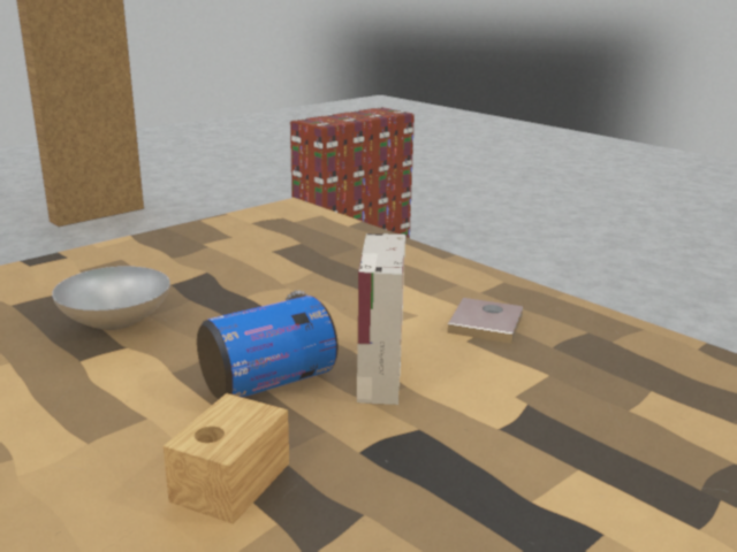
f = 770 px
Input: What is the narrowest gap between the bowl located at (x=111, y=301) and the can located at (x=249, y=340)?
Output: 11.0 cm
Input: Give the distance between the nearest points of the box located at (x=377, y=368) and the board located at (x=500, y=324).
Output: 6.9 cm
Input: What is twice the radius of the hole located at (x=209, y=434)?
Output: 2.2 cm
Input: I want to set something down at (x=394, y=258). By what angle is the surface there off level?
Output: 0 degrees
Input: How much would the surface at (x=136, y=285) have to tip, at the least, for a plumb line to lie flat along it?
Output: 42 degrees
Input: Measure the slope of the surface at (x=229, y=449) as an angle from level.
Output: 0 degrees
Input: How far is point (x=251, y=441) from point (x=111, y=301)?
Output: 38.3 cm
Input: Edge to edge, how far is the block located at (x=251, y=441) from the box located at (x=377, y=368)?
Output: 10.3 cm
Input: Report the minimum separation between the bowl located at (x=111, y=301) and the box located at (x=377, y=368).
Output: 21.6 cm
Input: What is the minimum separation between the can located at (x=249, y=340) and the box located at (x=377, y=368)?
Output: 2.0 cm
